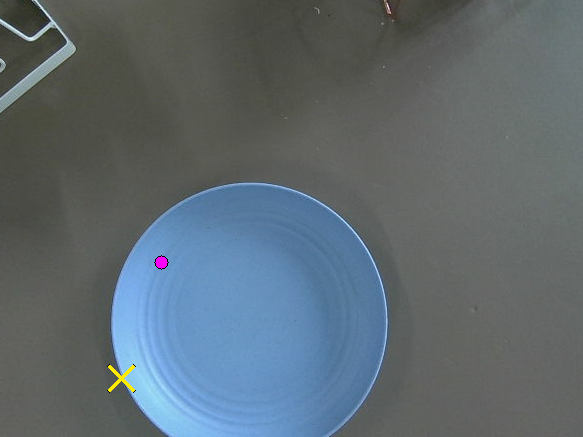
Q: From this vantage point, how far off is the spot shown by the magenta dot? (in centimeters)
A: about 39.5 centimetres
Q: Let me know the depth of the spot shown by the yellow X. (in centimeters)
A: about 39.8 centimetres
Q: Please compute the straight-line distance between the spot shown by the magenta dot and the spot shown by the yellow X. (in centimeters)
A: about 10.9 centimetres
